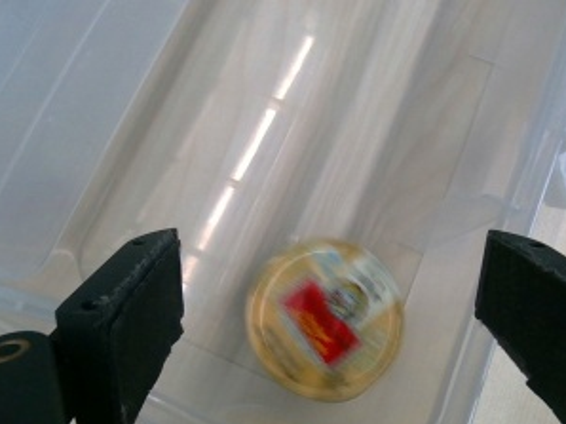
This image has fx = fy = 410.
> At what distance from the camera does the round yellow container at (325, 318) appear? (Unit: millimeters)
Estimated at 189 millimeters.
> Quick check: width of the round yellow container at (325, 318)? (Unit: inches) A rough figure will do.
Approximately 3 inches.
